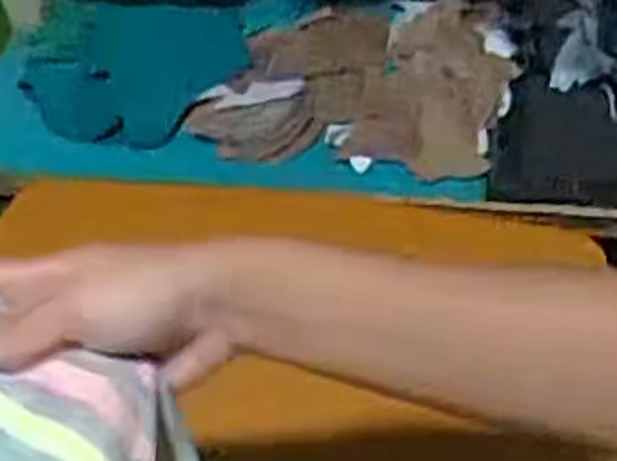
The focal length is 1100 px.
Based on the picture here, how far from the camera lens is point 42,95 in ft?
3.618

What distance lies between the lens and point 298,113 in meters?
1.057

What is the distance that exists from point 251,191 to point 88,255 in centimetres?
52.4

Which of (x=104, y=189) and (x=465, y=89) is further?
(x=465, y=89)

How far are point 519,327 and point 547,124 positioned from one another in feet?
2.000

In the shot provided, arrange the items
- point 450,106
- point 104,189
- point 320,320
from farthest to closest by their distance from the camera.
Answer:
point 450,106, point 104,189, point 320,320

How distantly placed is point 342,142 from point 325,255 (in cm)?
58.3

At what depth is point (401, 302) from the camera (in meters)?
0.457

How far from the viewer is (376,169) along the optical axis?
1005 millimetres

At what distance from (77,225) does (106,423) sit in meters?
0.508

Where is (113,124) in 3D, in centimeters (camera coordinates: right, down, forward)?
(-18.7, -10.3, 108.0)

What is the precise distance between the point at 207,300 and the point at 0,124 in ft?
2.350

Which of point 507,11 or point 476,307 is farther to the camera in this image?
point 507,11

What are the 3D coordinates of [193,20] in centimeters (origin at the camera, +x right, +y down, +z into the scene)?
(-12.0, -21.9, 115.2)

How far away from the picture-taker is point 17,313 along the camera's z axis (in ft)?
1.444

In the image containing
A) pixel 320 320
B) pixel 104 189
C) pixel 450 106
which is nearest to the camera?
pixel 320 320

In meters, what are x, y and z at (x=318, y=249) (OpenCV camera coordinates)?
(0.004, 0.008, 0.457)

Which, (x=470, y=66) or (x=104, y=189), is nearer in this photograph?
(x=104, y=189)

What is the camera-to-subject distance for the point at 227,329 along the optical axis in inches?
17.50

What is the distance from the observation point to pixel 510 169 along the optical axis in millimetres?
995

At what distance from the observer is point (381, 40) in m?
1.106

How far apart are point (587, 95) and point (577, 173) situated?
0.310ft

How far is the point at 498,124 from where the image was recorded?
1.020 metres
